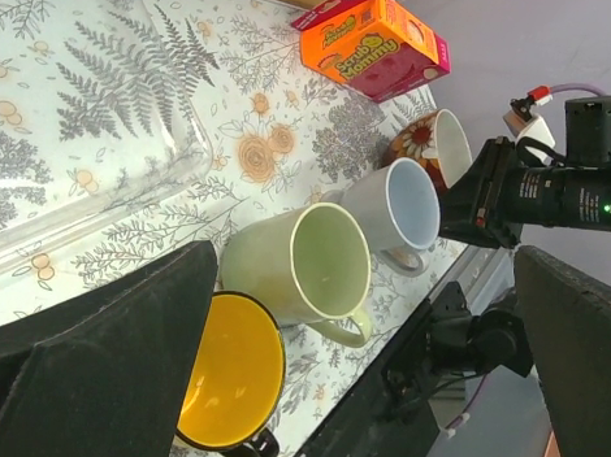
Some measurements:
Input: How far should the jaws open to grab the mug at (290, 262)?
Output: approx. 11.6 cm
Input: In terms of distance to the camera, which is greater: the orange box at (362, 39) or the handle at (255, 455)?
Output: the orange box
